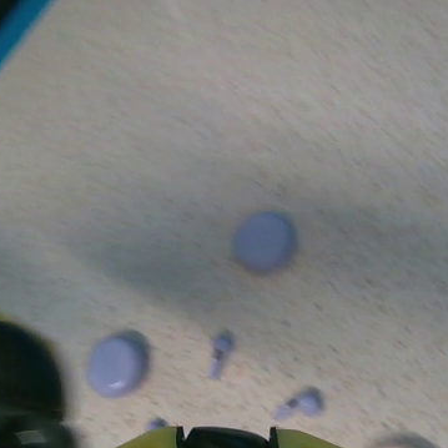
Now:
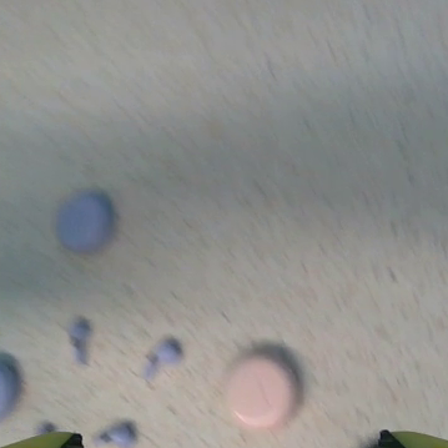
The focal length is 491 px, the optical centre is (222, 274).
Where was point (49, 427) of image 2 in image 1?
[161, 422]
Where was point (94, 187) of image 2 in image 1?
[281, 209]
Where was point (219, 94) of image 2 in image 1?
[444, 161]
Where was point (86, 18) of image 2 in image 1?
[324, 40]
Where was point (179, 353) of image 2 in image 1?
[319, 408]
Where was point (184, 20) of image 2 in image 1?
[428, 74]
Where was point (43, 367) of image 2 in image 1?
[174, 363]
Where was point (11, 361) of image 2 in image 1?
[145, 345]
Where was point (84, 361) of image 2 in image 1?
[217, 374]
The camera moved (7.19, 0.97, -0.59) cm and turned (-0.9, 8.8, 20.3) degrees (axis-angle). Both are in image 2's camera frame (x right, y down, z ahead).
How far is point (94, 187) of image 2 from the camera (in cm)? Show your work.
Match in image 1: (281, 209)
Lens distortion: small
With the camera's turn undone = (281, 209) rotated by (0.9, -8.8, -20.3) degrees = (179, 198)
Parallax in x = 179 - 94 = 85 px
Pixels from centre = 179 - 222 = -43 px
Depth = (focal length · move right - pixels from centre · move ahead) / parallax = (491 · 7.19 - (-43) · (-0.59)) / 85 = (3530.29 - 25.37) / 85 = 3504.92 / 85 = 41.2 cm
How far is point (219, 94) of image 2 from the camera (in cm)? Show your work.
Match in image 1: (444, 161)
Lens distortion: small
With the camera's turn undone = (444, 161) rotated by (0.9, -8.8, -20.3) degrees = (310, 104)
Parallax in x = 310 - 219 = 91 px
Pixels from centre = 310 - 222 = 88 px
Depth = (focal length · move right - pixels from centre · move ahead) / parallax = (491 · 7.19 - 88 · (-0.59)) / 91 = (3530.29 - (-51.92)) / 91 = 3582.21 / 91 = 39.4 cm
